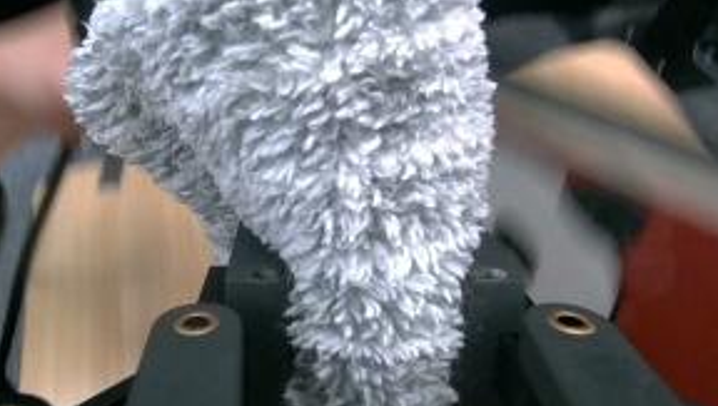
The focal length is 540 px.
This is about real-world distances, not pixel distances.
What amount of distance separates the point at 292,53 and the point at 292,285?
0.034 metres

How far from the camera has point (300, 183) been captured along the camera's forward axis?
7.8cm

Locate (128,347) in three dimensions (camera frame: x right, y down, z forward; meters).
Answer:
(-0.177, 0.111, 0.399)

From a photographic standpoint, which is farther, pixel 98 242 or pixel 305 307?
pixel 98 242

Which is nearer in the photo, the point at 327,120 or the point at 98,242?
the point at 327,120

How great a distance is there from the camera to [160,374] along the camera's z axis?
0.061m

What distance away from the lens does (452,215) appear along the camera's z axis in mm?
81

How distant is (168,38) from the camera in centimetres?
7.5

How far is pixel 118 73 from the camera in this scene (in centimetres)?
8.0

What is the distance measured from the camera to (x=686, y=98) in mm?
1398

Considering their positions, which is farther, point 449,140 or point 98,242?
point 98,242

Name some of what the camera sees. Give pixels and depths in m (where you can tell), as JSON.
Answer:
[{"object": "cloth", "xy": [330, 145], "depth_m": 0.076}, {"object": "blurred board", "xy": [701, 295]}]

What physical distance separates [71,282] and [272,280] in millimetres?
425

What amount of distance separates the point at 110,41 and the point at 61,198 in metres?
0.474

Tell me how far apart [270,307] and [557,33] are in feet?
5.126

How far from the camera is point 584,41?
4.922 ft

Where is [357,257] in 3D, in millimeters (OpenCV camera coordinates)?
(0, 8, 78)

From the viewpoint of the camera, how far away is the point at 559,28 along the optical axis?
1466mm
